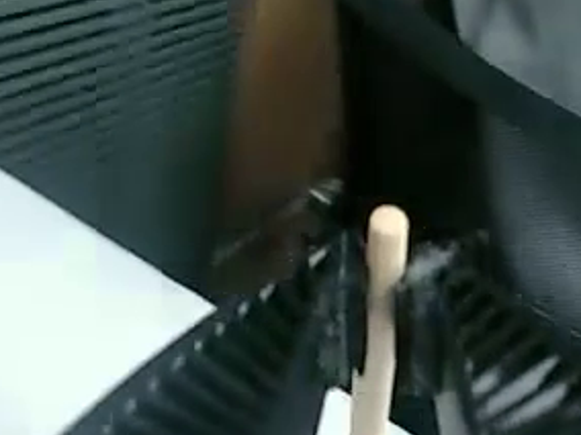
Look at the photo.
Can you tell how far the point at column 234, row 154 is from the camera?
1.303 metres

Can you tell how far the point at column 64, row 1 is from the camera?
1.002 metres

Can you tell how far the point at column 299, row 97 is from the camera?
1.338 metres

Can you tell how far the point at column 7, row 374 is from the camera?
0.557 metres

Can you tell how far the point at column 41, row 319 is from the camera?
0.598 metres

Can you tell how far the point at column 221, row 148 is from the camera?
1.329 metres

